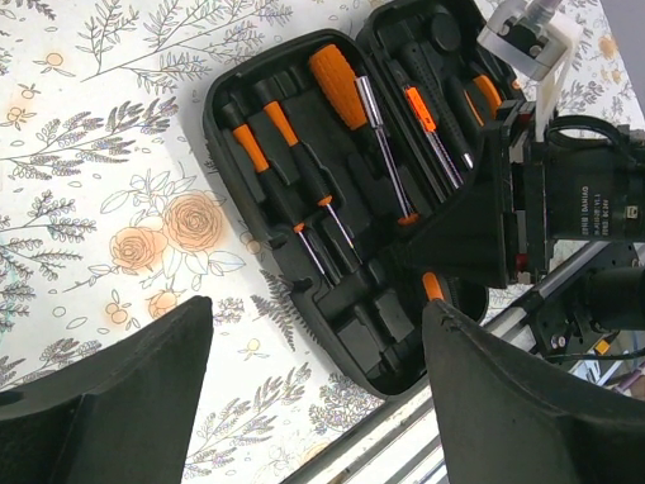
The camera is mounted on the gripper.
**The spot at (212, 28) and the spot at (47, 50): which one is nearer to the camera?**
spot at (47, 50)

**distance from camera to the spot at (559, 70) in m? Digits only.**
0.245

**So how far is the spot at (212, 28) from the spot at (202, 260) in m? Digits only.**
0.164

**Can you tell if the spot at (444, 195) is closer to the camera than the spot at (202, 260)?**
no

